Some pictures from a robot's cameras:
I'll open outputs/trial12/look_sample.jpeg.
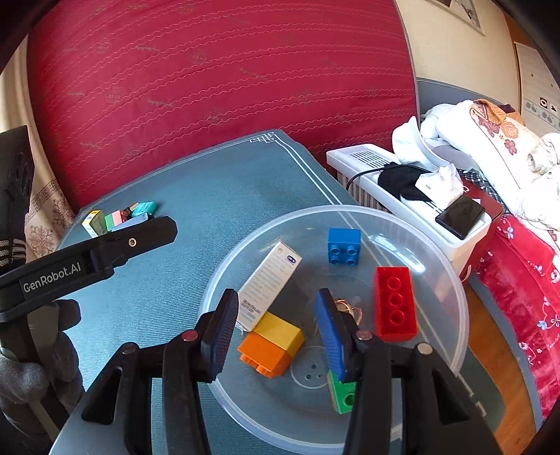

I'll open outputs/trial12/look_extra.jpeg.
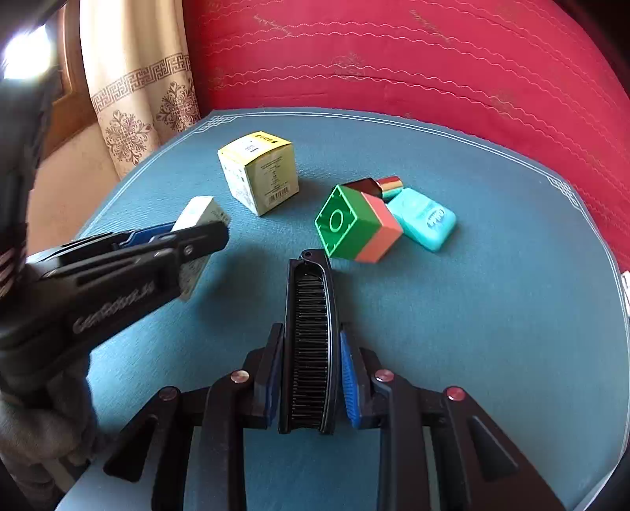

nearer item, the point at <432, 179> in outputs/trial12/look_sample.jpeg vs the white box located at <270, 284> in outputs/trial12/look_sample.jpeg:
white box located at <270, 284> in outputs/trial12/look_sample.jpeg
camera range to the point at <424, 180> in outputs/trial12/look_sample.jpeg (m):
0.381
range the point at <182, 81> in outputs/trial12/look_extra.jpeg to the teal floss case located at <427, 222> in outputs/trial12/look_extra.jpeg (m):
0.559
